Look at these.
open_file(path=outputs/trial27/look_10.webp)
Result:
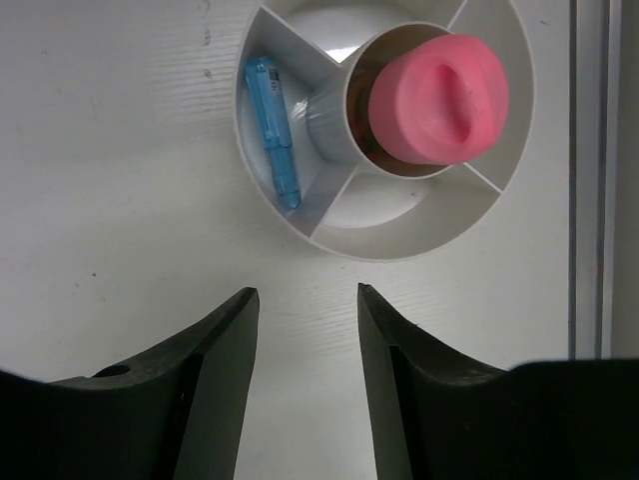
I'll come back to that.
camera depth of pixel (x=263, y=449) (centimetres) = 32
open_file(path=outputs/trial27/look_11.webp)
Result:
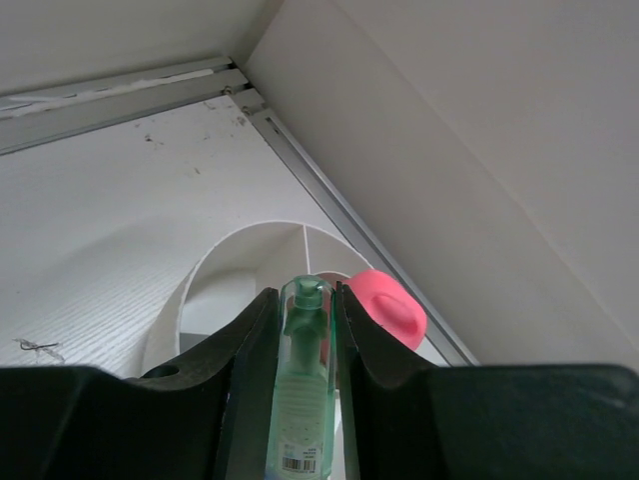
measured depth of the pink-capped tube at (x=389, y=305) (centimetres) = 17
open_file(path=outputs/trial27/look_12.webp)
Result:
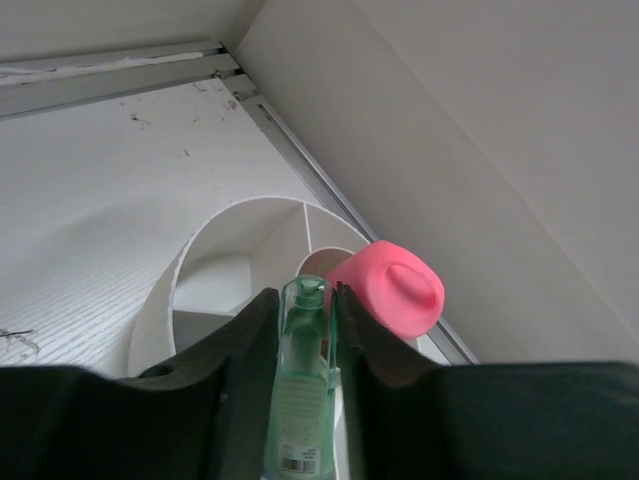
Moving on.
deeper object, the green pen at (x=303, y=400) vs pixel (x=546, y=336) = pixel (x=546, y=336)
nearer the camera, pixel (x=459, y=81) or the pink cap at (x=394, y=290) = pink cap at (x=394, y=290)
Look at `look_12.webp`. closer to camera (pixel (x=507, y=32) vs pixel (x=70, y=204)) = pixel (x=70, y=204)
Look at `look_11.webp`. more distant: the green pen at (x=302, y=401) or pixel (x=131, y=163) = pixel (x=131, y=163)
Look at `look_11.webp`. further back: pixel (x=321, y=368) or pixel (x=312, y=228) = pixel (x=312, y=228)
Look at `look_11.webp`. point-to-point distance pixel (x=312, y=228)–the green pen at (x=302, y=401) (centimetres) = 13
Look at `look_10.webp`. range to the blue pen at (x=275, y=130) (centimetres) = 23
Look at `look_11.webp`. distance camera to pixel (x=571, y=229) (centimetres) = 36
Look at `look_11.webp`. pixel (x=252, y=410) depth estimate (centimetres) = 9
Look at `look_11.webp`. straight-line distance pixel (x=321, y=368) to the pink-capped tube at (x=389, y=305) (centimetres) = 5
